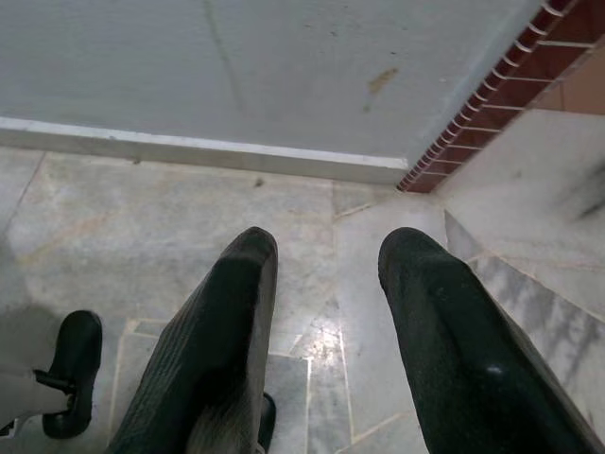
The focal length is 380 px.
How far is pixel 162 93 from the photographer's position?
0.511 m

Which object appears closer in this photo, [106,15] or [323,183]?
[106,15]

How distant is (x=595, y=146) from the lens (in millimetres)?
788

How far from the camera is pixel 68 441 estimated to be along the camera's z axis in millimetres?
608

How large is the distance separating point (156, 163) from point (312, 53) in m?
0.430

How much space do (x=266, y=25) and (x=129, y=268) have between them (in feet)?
1.611

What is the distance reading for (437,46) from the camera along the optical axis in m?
0.388

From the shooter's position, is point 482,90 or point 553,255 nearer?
point 482,90

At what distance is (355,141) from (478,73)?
0.212m

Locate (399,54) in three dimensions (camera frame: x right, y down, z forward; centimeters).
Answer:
(10.3, -18.0, 40.4)

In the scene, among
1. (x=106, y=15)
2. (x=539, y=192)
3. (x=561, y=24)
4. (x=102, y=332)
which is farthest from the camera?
(x=539, y=192)

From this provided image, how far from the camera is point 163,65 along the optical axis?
1.488ft

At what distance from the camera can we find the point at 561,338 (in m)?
0.668

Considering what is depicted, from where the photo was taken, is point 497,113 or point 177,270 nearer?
point 497,113

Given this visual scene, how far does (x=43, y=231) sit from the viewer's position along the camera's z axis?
691mm

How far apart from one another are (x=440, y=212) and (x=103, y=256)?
622 millimetres

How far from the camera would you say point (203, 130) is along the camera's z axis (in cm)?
60.9

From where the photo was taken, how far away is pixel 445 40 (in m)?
0.377

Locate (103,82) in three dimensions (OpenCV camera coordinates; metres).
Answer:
(-0.263, -0.187, 0.502)

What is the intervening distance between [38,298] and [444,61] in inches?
28.73

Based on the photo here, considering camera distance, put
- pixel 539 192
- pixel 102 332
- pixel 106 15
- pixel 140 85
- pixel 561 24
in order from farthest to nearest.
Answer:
pixel 539 192 > pixel 102 332 > pixel 140 85 > pixel 106 15 > pixel 561 24

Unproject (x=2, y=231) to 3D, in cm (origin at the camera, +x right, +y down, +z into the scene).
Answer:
(-54.3, 1.3, 68.9)

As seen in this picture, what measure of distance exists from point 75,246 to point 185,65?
16.78 inches
